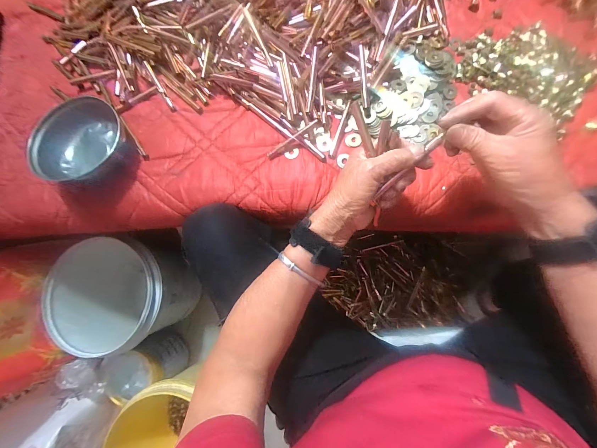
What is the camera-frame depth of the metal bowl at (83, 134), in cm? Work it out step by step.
Opposite edges: (32, 172), (120, 115)
Real size across the line of sight ≈ 16.0 cm
Apparent size = √((120 - 32)² + (172 - 115)²) = 105 px
Focal length ≈ 260 px
Distance from the camera = focal length · real size / apparent size = 260 · 16.0 / 105 = 39.6 cm
